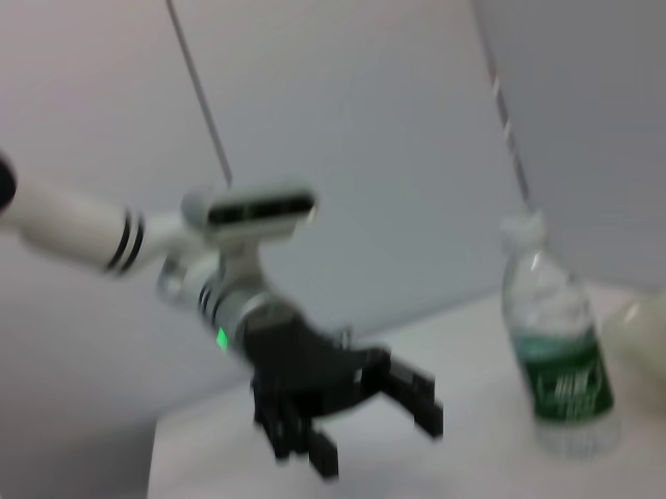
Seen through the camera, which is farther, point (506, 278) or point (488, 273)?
point (488, 273)

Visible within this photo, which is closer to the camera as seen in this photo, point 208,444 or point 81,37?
point 208,444

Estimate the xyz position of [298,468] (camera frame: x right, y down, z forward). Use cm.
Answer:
(-3.7, 19.1, 55.7)

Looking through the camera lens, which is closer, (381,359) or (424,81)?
(381,359)

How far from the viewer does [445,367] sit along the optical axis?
695 mm

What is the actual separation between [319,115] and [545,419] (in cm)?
53.4

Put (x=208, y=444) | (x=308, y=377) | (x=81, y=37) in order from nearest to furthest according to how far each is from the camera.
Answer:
(x=308, y=377), (x=208, y=444), (x=81, y=37)

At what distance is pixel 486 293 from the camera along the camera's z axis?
0.93 meters

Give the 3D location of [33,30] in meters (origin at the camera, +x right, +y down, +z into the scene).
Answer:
(-0.373, -0.269, 0.774)

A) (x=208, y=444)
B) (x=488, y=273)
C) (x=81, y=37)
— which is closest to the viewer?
(x=208, y=444)

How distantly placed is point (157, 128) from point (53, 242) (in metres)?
0.37

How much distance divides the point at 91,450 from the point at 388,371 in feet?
1.93

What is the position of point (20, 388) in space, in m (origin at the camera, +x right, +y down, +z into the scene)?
(-0.403, 0.173, 0.803)

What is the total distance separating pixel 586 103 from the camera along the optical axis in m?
0.74

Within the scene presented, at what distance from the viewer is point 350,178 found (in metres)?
0.87

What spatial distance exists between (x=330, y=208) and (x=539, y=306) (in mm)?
471

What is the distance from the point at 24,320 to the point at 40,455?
0.18m

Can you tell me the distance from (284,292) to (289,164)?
6.95 inches

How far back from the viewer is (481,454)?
0.49 metres

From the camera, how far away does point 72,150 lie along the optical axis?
2.619ft

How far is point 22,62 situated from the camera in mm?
775

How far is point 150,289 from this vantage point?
0.83 meters

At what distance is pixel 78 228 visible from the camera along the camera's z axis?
1.596ft
